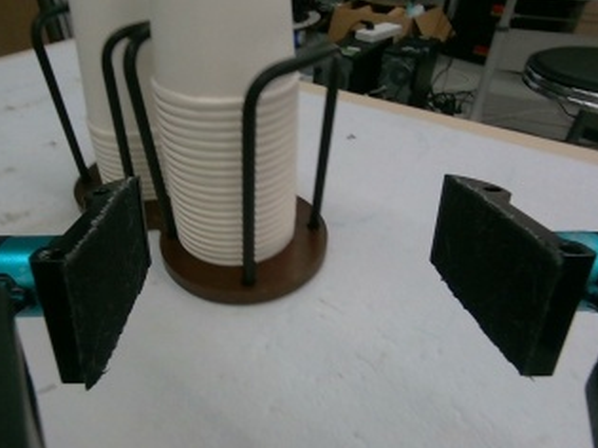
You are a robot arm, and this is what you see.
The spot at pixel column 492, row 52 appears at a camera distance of 163 centimetres.
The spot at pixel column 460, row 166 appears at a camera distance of 36 centimetres.
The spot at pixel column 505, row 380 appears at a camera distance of 21 centimetres.
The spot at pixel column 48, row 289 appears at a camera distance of 7 centimetres.
